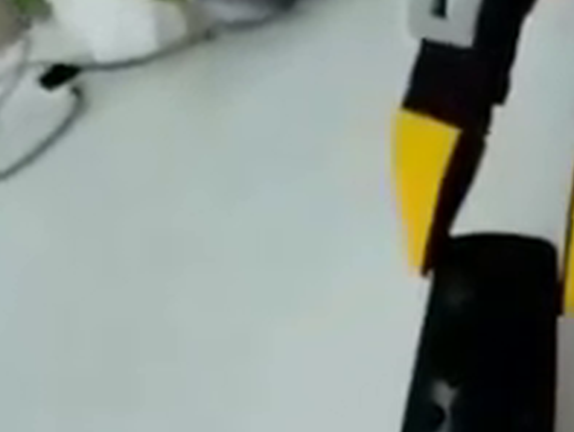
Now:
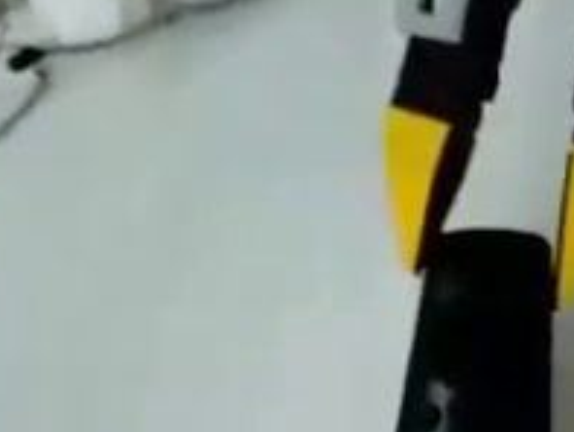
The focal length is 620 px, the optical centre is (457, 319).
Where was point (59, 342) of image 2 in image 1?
[126, 375]
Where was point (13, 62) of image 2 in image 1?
[44, 79]
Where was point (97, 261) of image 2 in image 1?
[160, 288]
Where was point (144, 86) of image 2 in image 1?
[188, 104]
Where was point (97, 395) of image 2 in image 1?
[175, 431]
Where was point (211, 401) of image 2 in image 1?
out of view
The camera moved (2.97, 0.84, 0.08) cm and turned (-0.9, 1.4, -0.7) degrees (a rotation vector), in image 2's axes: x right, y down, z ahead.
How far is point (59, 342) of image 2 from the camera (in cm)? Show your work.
In image 1: (126, 375)
Lens distortion: too large to triangulate
Depth by eye ≈ 24.4 cm
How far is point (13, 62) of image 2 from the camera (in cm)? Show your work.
In image 1: (44, 79)
Lens distortion: too large to triangulate
Depth by eye ≈ 51.7 cm
